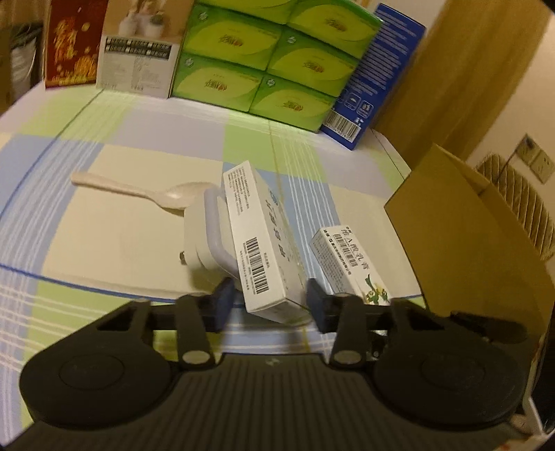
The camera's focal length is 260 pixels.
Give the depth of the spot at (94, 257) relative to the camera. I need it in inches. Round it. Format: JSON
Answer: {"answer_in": 6}
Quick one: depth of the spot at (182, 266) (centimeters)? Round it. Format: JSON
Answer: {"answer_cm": 19}
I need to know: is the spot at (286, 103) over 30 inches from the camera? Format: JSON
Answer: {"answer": false}
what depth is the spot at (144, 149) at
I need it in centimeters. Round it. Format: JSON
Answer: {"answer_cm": 26}
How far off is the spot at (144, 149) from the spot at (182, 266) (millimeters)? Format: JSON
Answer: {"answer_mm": 154}
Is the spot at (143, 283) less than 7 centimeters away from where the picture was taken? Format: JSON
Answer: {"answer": false}
